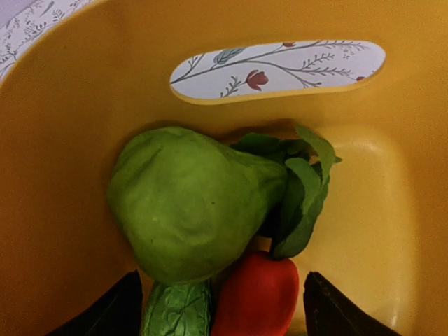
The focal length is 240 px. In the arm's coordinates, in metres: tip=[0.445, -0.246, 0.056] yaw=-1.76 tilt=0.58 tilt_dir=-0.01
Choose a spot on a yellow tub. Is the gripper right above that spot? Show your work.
Yellow tub: pixel (91, 87)
Going straight down, the gripper lands at: (226, 274)
Error right in the image ≈ -0.038 m
Error up in the image ≈ 0.072 m
Image right, in the arm's axes = (cos(yaw), sin(yaw)) = (cos(-1.76), sin(-1.76)) = (-0.188, -0.982)
Image up, in the arm's axes = (-sin(yaw), cos(yaw)) = (0.982, -0.188)
Move = error right * image right + error up * image up = -0.038 * (-0.188, -0.982) + 0.072 * (0.982, -0.188) = (0.078, 0.024) m
Target = tip + move = (0.445, -0.246) + (0.078, 0.024) = (0.523, -0.222) m
Length of the move = sqrt(0.078^2 + 0.024^2) = 0.082 m
Lined up (within 0.02 m)? 0.082 >= 0.02, so no
